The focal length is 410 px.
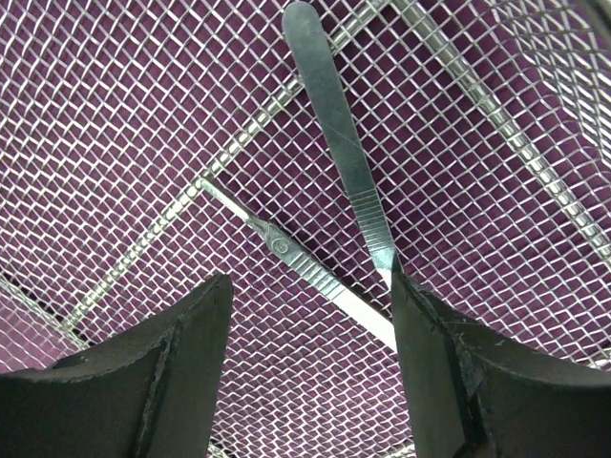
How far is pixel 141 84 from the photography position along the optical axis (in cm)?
14.8

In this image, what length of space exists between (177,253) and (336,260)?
0.069m

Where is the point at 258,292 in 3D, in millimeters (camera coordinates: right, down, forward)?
(-20, 27, 178)

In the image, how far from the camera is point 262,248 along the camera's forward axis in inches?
6.58

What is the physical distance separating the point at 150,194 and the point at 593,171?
16.0 centimetres

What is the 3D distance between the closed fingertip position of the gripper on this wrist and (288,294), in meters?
0.028

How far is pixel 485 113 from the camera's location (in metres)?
0.129

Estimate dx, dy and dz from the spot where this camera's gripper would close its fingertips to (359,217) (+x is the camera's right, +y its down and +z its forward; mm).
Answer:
(18, -24, 4)

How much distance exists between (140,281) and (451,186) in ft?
0.454

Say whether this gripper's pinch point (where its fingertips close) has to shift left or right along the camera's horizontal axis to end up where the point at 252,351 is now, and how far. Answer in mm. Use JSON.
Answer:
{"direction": "left", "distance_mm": 27}

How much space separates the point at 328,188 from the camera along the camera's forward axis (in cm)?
15.2

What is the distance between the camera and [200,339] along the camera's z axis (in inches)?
4.30

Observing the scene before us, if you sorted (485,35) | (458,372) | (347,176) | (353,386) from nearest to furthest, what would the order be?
(458,372)
(485,35)
(347,176)
(353,386)

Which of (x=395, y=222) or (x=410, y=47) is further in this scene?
(x=395, y=222)

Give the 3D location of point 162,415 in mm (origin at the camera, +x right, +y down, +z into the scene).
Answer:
(-29, 37, 82)

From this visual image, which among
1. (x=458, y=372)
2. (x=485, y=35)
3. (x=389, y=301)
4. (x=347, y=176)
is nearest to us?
(x=458, y=372)

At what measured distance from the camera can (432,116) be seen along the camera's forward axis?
0.132 m

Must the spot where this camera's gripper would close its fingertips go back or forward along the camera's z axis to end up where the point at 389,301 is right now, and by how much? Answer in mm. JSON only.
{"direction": "forward", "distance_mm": 21}

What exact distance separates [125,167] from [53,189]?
3.9cm

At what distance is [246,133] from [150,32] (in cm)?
4.6

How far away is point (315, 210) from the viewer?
15.6 cm

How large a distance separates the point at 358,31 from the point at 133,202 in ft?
0.359

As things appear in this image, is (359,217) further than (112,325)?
No

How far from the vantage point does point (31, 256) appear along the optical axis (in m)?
0.194

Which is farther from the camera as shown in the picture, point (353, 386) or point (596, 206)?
point (353, 386)

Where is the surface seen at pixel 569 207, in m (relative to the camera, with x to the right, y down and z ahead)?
(0.089, -0.007, 0.137)

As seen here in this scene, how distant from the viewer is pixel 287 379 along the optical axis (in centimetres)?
19.7
